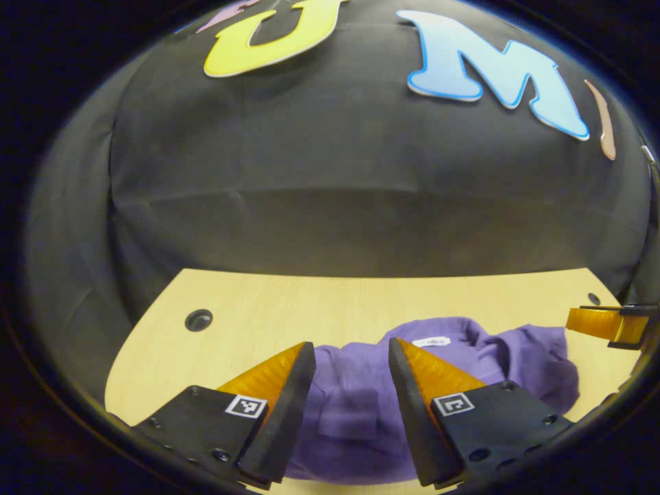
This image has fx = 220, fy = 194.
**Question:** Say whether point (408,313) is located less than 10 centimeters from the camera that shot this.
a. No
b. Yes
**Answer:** a.

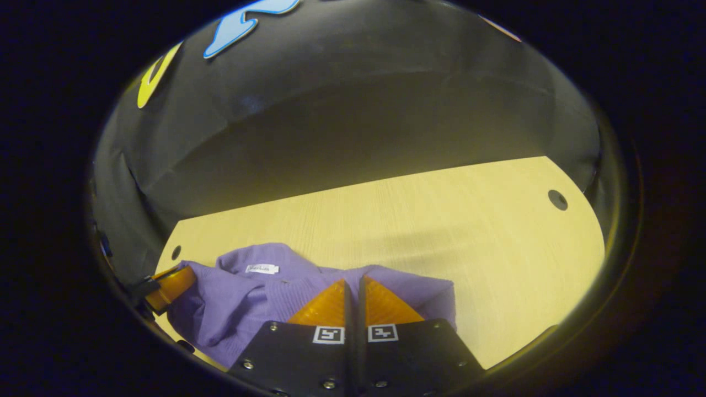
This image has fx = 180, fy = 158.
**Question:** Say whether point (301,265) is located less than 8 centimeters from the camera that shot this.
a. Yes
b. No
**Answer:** b.

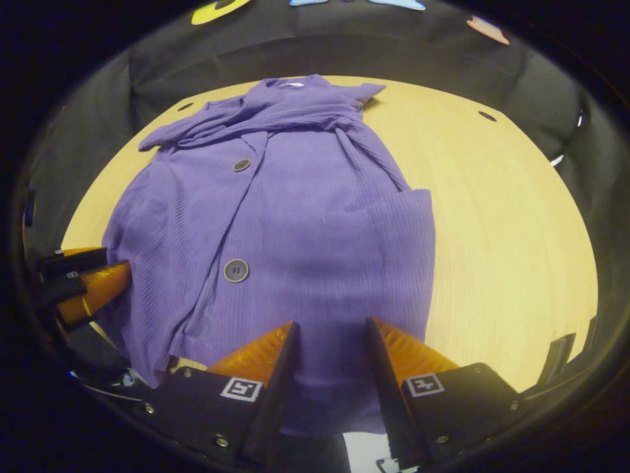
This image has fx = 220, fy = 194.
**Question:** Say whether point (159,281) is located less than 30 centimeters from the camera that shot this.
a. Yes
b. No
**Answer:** a.

